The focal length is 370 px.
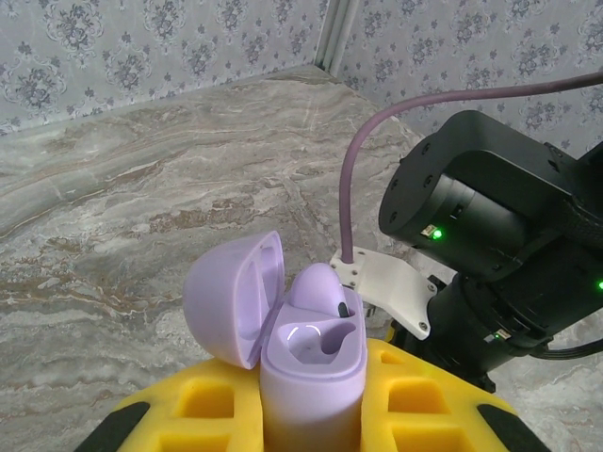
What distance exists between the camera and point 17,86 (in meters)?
0.421

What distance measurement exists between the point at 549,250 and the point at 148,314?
0.978 ft

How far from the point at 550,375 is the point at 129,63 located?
0.631 metres

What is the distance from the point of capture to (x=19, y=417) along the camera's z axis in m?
0.249

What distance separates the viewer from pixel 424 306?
0.249 m

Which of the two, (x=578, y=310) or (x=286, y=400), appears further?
(x=578, y=310)

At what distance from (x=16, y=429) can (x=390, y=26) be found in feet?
2.518

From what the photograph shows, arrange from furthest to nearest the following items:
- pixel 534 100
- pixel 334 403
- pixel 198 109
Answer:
pixel 534 100
pixel 198 109
pixel 334 403

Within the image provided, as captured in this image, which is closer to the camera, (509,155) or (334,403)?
(334,403)

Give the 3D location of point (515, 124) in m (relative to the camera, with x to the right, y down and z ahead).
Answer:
(0.354, -0.172, 0.619)

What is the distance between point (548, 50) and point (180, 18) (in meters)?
0.542

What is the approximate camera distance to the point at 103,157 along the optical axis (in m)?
0.432

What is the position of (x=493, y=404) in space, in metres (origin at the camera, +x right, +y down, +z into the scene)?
(0.031, 0.030, 0.061)

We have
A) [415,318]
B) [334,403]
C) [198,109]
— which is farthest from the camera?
[198,109]

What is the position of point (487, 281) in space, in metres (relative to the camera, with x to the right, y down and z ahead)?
(0.092, 0.028, 0.187)

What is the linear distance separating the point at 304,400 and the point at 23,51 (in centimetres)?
51.6

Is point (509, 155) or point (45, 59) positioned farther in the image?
point (45, 59)

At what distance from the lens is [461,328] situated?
21.9 cm

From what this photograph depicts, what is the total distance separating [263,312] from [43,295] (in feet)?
1.030

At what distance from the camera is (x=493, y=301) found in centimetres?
20.6

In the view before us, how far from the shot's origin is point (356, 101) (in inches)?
26.93

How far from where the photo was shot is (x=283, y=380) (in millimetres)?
63

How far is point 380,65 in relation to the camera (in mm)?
740
